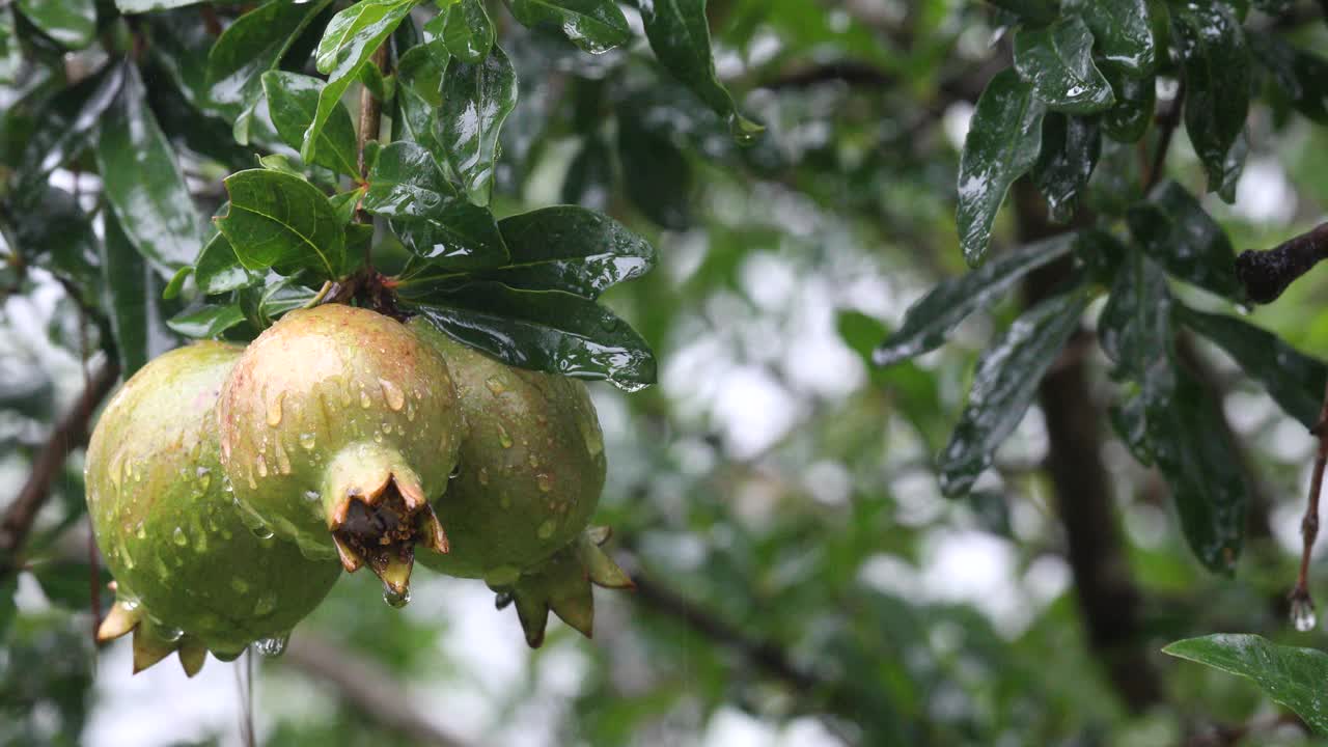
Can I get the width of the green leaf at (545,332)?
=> 1.9 centimeters.
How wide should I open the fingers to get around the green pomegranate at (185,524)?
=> 5.5 centimeters.
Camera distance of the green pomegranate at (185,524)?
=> 48.3 centimeters.
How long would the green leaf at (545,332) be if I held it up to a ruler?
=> 6.2 centimeters.
